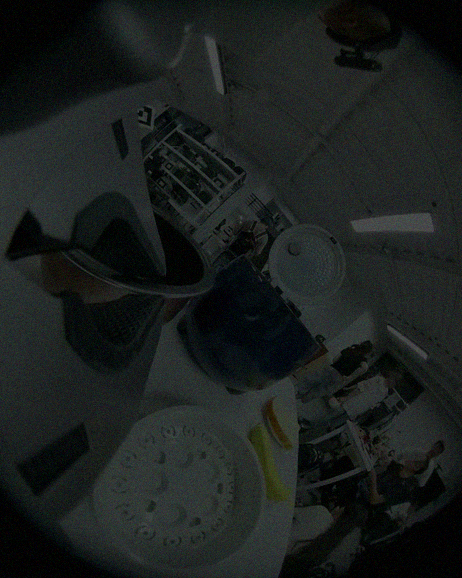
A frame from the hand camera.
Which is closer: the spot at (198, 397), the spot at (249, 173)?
The spot at (198, 397)
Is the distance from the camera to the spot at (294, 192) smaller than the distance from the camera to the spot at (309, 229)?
No
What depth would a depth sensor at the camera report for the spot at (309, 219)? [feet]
9.0 feet
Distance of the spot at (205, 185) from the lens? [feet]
8.0 feet
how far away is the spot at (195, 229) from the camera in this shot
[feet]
9.6 feet
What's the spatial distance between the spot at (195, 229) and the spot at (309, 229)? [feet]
9.8 feet
